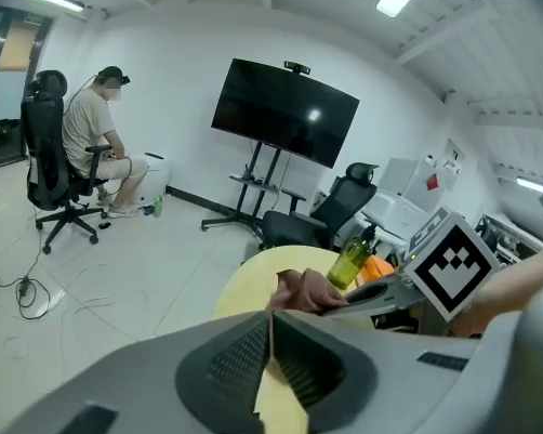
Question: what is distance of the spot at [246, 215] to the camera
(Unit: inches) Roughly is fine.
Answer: Roughly 102 inches.

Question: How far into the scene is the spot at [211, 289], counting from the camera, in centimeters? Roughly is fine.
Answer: 127 centimeters.

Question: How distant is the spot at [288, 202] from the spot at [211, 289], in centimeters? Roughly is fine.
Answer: 171 centimeters

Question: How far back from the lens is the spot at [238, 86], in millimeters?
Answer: About 1611 millimeters.

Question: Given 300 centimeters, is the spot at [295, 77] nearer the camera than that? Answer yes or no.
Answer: Yes

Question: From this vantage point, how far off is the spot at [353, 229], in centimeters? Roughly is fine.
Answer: I'd estimate 204 centimeters.

